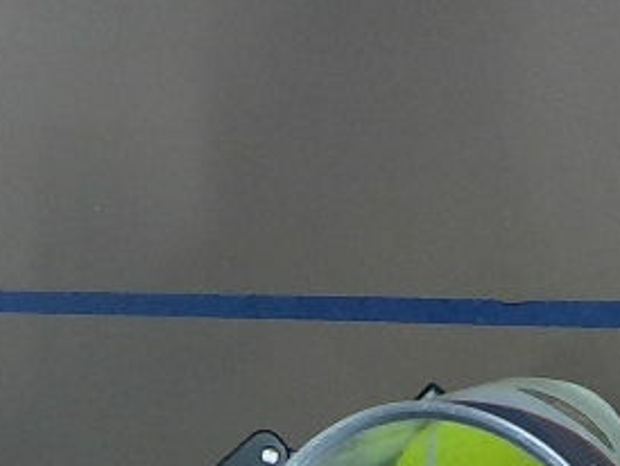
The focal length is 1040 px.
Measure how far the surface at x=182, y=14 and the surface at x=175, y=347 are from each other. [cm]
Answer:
15.0 cm.
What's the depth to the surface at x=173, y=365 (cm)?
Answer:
46.8 cm.
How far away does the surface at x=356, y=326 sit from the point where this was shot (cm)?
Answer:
44.1 cm.
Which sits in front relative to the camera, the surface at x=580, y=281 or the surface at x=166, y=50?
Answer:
The surface at x=580, y=281.
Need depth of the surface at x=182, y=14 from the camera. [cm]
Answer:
47.1 cm.
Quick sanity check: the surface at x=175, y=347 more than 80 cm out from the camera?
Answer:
No.
